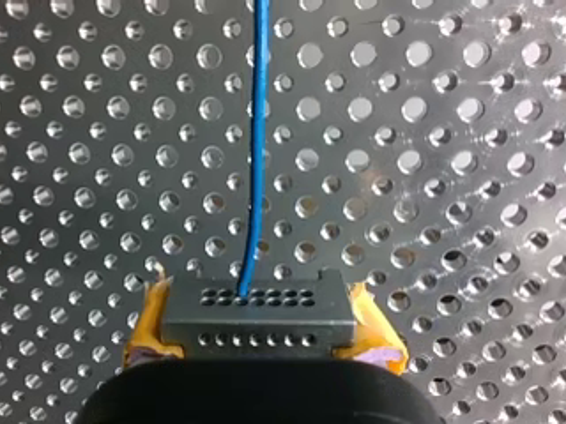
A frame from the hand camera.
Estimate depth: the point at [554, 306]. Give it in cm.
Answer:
about 22.5 centimeters
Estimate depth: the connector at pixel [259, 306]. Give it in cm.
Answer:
about 11.6 centimeters
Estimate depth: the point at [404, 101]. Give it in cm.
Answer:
about 20.8 centimeters
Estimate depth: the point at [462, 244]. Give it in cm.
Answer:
about 22.1 centimeters
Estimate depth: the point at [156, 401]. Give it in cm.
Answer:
about 7.2 centimeters
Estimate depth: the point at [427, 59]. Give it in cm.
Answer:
about 20.3 centimeters
